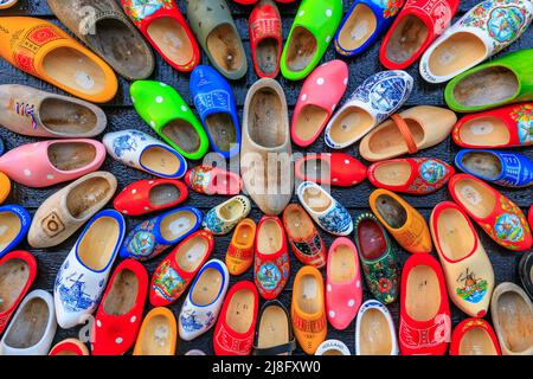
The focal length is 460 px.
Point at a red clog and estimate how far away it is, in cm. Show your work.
Location: (424, 308)
Endpoints: (422, 254), (425, 354)
Span in pixels = sqrt((425 - 422)^2 + (354 - 254)^2) = 100 px
Physical span: about 21.0 cm
Distance from the camera = focal length * physical span / span in pixels = 460 * 21.0 / 100 = 96.6 cm
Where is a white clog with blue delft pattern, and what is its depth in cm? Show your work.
Location: (88, 268)
Endpoints: (62, 327), (114, 211)
Span in pixels = sqrt((114 - 62)^2 + (327 - 211)^2) = 127 px
Physical span: about 26.5 cm
Distance from the camera = focal length * physical span / span in pixels = 460 * 26.5 / 127 = 96.0 cm
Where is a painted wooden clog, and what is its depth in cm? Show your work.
Location: (267, 147)
Endpoints: (263, 79), (270, 214)
Span in pixels = sqrt((270 - 263)^2 + (214 - 79)^2) = 135 px
Physical span: about 28.1 cm
Distance from the camera = focal length * physical span / span in pixels = 460 * 28.1 / 135 = 95.7 cm
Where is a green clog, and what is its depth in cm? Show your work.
Location: (169, 117)
Endpoints: (135, 82), (204, 154)
Span in pixels = sqrt((204 - 135)^2 + (154 - 82)^2) = 100 px
Physical span: about 21.4 cm
Distance from the camera = focal length * physical span / span in pixels = 460 * 21.4 / 100 = 98.4 cm
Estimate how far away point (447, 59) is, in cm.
100.2
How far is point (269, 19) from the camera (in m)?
0.987
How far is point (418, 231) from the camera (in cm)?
96.2
